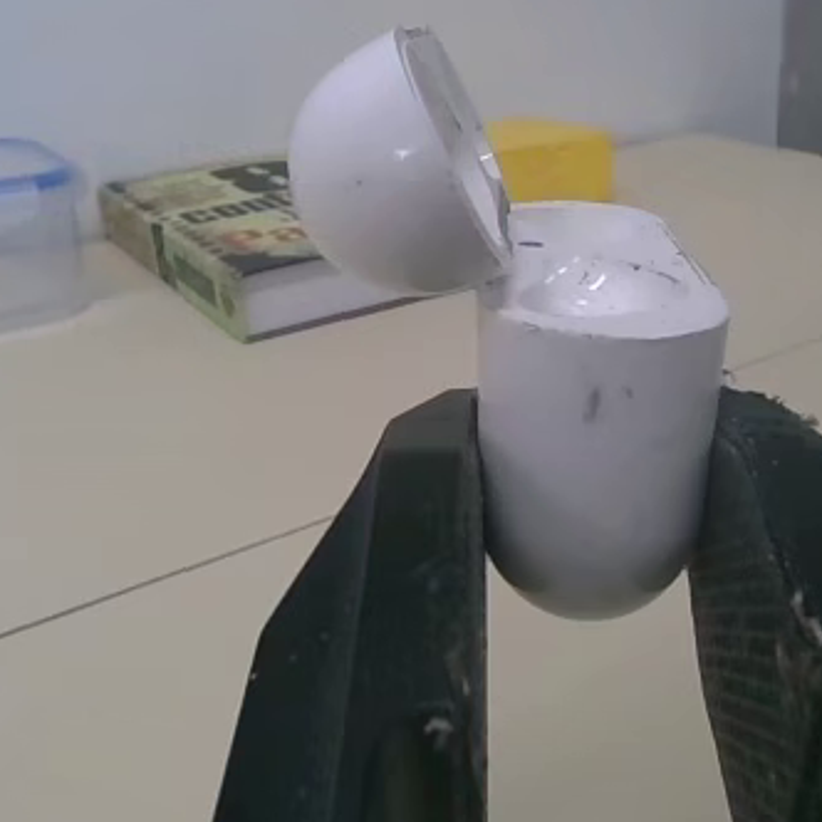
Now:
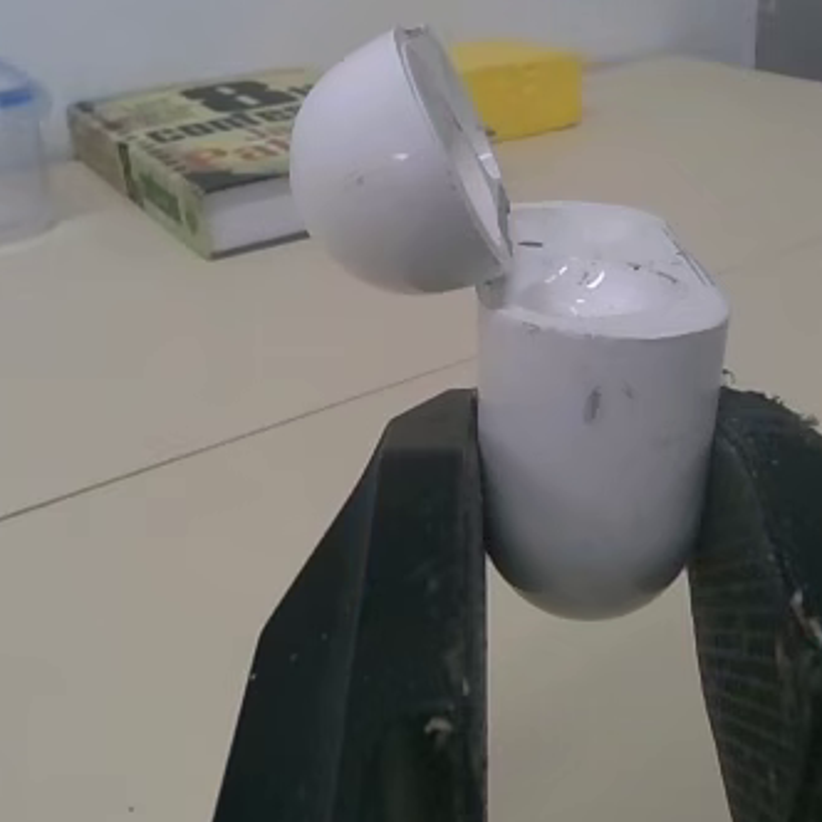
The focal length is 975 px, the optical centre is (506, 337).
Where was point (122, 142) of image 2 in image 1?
[155, 223]
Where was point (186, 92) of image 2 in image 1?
[217, 173]
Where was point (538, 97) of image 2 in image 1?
[569, 177]
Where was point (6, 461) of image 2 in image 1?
[42, 559]
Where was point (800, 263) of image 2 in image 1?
out of view
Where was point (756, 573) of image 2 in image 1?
on the gripper
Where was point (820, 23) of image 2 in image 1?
out of view
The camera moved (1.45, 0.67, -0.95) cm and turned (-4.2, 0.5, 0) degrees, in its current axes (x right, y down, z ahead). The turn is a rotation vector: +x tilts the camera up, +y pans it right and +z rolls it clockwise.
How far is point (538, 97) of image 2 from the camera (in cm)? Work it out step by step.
In image 1: (569, 177)
Lens distortion: small
With the camera's turn undone = (569, 177) rotated by (4.2, -0.5, 0) degrees = (561, 103)
Shift in x = 561 − 538 = 23 px
Pixels from centre = 561 − 506 = 55 px
Depth = (focal length × move right − pixels from centre × move ahead) ÷ shift = (975 × 1.45 − 55 × (-0.95)) ÷ 23 = (1413.75 − (-52.25)) ÷ 23 = 1466 ÷ 23 = 63.7 cm
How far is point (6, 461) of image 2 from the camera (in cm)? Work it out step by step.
In image 1: (42, 559)
Lens distortion: small
With the camera's turn undone = (42, 559) rotated by (4.2, -0.5, 0) degrees = (38, 486)
Shift in x = 38 − 6 = 32 px
Pixels from centre = 38 − 506 = -468 px
Depth = (focal length × move right − pixels from centre × move ahead) ÷ shift = (975 × 1.45 − (-468) × (-0.95)) ÷ 32 = (1413.75 − 444.6) ÷ 32 = 969.15 ÷ 32 = 30.3 cm
